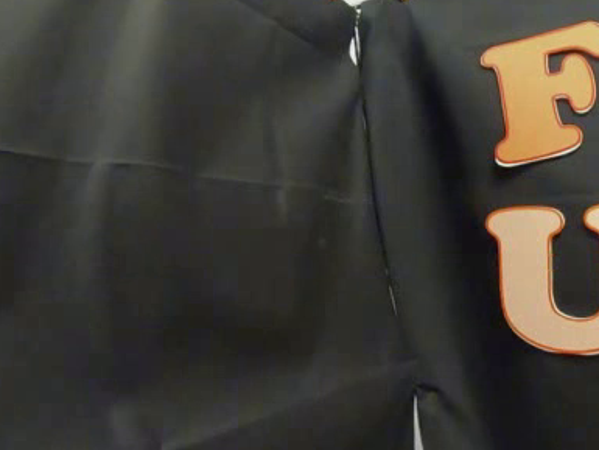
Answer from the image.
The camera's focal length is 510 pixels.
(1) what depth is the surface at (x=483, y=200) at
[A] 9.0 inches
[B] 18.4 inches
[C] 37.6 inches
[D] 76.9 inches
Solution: C
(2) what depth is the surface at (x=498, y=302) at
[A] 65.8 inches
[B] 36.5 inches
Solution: B
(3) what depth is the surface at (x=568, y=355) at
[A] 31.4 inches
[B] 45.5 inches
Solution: A
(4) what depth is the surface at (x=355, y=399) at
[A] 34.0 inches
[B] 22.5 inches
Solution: A
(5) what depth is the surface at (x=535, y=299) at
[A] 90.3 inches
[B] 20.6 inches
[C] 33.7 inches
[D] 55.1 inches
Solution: C
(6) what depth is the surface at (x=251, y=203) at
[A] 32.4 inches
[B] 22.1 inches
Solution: A
